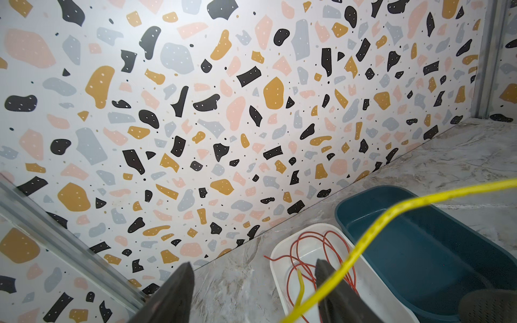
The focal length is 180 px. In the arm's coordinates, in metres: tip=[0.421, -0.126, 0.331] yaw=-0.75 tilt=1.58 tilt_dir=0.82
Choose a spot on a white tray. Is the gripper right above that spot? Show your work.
White tray: at (392, 312)
Going straight down, the gripper lands: below the picture
Offset right in the picture ≈ 0.115 m
Offset up in the picture ≈ 0.098 m
Picture right, in the arm's axes = (cos(yaw), sin(yaw)) = (cos(-0.75), sin(-0.75)) = (0.732, -0.682)
Picture up, in the arm's axes = (-sin(yaw), cos(yaw)) = (0.682, 0.732)
Move = offset right × picture right + offset up × picture up = 0.115 × (0.732, -0.682) + 0.098 × (0.682, 0.732) = (0.151, -0.007) m
New position = tip + move = (0.421, -0.126) + (0.151, -0.007) = (0.572, -0.133) m
Length of the move = √(0.151² + (-0.007)²) = 0.151 m
Lined up (within 0.02 m)? 0.151 ≥ 0.02, so no
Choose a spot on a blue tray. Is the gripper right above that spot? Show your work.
Blue tray: at (433, 260)
Going straight down, the gripper lands: below the picture
Offset right in the picture ≈ 0.230 m
Offset up in the picture ≈ 0.164 m
Picture right, in the arm's axes = (cos(yaw), sin(yaw)) = (cos(-0.75), sin(-0.75)) = (0.732, -0.682)
Picture up, in the arm's axes = (-sin(yaw), cos(yaw)) = (0.682, 0.732)
Move = offset right × picture right + offset up × picture up = 0.230 × (0.732, -0.682) + 0.164 × (0.682, 0.732) = (0.280, -0.037) m
New position = tip + move = (0.421, -0.126) + (0.280, -0.037) = (0.701, -0.163) m
Length of the move = √(0.280² + (-0.037)²) = 0.282 m
Lined up (within 0.02 m)? 0.282 ≥ 0.02, so no
